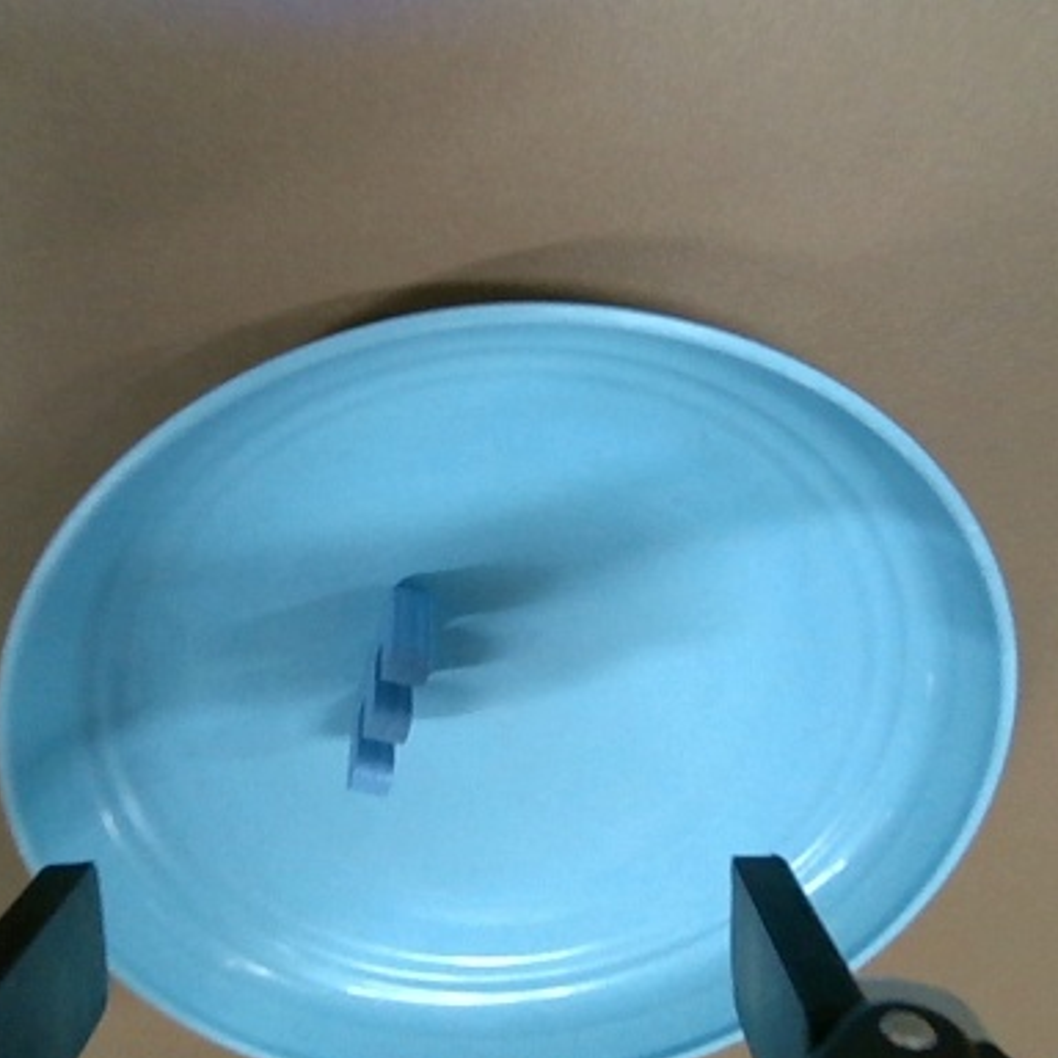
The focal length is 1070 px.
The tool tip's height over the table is 6.4 centimeters.
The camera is 18.2 centimeters above the table.
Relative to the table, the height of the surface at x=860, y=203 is 0.0 centimeters.
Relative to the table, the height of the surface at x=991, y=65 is 0.0 centimeters.
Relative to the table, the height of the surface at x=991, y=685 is 2.3 centimeters.
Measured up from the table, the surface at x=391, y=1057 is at 2.0 centimeters.
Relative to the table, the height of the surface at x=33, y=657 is 2.1 centimeters.
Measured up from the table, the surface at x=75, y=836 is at 1.8 centimeters.
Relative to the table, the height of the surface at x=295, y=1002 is 1.6 centimeters.
